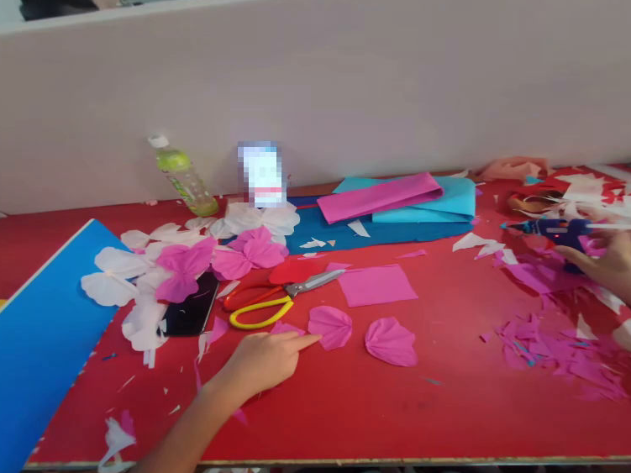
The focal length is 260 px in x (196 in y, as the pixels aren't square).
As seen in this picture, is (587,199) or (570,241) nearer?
(570,241)

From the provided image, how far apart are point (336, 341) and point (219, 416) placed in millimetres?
171

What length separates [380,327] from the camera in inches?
13.82

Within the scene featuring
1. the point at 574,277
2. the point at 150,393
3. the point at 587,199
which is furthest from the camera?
the point at 587,199

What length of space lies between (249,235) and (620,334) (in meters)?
0.586

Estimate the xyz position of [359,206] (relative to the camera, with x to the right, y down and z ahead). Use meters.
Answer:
(0.087, -0.077, 0.534)

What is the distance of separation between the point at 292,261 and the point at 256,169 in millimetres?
247

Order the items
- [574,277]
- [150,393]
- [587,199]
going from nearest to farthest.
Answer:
[150,393] → [574,277] → [587,199]

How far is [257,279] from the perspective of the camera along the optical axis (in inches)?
17.49

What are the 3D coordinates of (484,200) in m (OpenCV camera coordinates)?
(0.364, -0.101, 0.591)

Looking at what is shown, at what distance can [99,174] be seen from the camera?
25.55 inches

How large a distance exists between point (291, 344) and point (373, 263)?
0.765ft

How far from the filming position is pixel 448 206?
0.538 meters

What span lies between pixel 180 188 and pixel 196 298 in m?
0.315

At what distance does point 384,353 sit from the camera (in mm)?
321

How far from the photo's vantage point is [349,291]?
408mm

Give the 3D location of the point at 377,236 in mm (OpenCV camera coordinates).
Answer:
(120, 1, 512)

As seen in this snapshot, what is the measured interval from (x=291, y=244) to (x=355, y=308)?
0.211m

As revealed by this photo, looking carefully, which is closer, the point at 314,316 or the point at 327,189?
the point at 314,316

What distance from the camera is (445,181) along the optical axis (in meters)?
0.571

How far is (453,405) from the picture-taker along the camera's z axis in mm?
267

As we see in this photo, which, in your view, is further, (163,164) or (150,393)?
(163,164)

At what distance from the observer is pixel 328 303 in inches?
15.48
